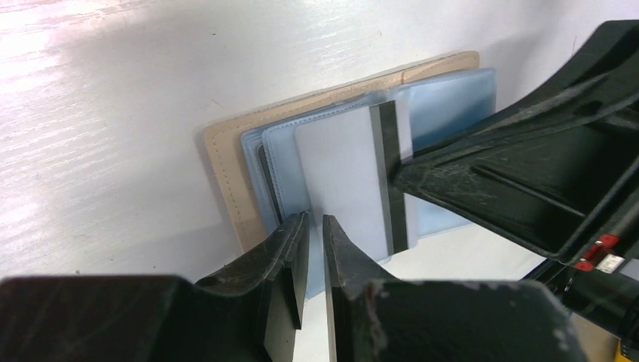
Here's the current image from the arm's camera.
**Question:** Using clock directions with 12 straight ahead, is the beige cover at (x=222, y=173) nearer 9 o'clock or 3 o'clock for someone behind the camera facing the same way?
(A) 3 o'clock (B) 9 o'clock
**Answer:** (B) 9 o'clock

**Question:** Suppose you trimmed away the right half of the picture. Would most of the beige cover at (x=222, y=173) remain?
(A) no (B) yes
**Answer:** (B) yes

